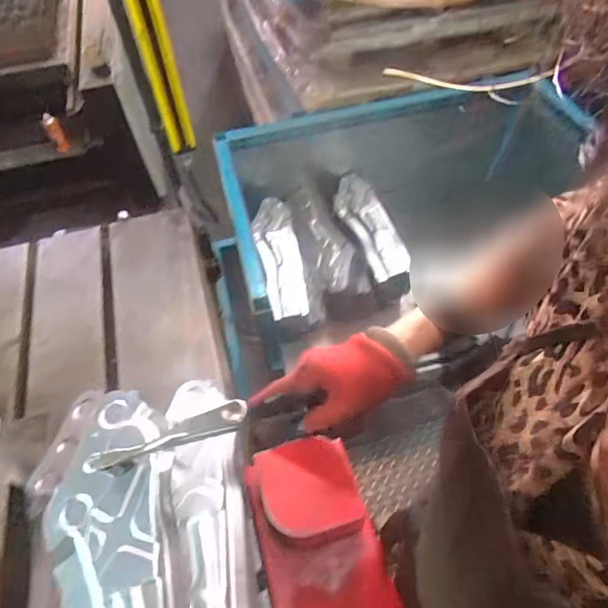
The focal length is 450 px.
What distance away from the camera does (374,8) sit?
1.826 m

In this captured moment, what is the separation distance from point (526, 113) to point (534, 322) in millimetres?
1281

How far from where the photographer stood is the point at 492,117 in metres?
1.345

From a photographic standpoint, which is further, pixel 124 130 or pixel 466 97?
pixel 124 130

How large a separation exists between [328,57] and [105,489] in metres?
2.003

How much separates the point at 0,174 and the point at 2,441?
217.9 centimetres

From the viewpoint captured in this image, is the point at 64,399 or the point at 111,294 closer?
the point at 64,399

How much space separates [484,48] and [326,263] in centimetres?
158.9

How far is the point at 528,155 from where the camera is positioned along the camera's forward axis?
4.613 ft

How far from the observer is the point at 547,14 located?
2101 millimetres

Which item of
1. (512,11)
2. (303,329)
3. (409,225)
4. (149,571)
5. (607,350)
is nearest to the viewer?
(607,350)

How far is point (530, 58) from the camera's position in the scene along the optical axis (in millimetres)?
2233

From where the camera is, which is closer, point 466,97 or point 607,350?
point 607,350

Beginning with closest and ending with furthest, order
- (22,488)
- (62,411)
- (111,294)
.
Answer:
(22,488) → (62,411) → (111,294)

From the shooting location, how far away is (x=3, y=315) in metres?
0.821

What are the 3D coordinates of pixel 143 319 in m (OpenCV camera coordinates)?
(-0.298, 0.029, 0.828)

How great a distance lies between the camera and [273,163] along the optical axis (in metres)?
1.347

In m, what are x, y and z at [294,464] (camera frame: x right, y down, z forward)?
(-0.013, 0.215, 0.598)

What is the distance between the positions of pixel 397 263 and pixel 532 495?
0.960 meters

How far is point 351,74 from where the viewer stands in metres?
2.029

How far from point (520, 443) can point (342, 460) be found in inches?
13.91

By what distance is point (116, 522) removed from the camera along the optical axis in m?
0.412

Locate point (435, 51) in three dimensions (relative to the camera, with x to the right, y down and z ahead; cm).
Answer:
(59.2, -114.1, 201.2)
